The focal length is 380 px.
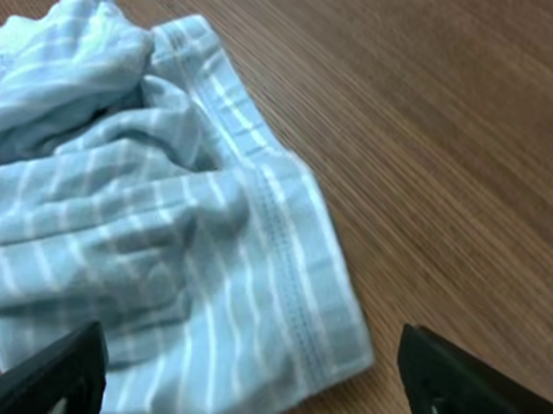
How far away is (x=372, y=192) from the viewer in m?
0.161

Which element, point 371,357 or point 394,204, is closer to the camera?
point 371,357

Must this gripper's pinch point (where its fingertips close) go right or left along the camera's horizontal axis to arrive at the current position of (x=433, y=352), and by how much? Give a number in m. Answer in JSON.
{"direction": "right", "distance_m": 0.037}

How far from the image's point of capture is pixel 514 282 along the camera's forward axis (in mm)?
145

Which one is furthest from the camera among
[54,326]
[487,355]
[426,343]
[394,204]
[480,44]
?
[480,44]

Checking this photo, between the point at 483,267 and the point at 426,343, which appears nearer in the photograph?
the point at 426,343

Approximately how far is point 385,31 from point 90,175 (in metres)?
0.155

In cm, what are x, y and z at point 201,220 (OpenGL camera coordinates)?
(-2.5, -0.4, -12.5)

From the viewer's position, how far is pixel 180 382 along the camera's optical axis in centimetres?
11.9

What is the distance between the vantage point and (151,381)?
0.396 feet

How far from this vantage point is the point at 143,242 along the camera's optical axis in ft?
0.389

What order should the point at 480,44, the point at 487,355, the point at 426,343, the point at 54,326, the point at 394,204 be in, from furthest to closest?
the point at 480,44 > the point at 394,204 > the point at 487,355 > the point at 54,326 > the point at 426,343

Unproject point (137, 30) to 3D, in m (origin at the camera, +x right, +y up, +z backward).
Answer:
(-0.060, 0.077, -0.158)

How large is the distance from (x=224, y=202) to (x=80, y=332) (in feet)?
0.195

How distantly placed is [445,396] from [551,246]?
0.343ft

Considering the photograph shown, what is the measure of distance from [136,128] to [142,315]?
6.8cm

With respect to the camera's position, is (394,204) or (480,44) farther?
(480,44)

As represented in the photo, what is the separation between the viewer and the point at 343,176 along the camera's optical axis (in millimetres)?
164

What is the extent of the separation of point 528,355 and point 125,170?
0.159 m

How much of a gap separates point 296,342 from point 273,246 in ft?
0.103

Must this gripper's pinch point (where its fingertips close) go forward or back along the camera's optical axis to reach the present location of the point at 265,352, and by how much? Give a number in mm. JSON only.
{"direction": "forward", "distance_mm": 21}

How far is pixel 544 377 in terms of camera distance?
0.438 feet

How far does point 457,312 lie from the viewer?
0.143 metres

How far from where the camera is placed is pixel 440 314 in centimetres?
14.3

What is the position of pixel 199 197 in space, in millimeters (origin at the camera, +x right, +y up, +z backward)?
(-26, 3, -126)

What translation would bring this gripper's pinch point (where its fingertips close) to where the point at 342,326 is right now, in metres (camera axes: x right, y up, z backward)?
(0.024, -0.002, -0.020)

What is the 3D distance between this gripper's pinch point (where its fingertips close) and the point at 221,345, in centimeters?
3.3
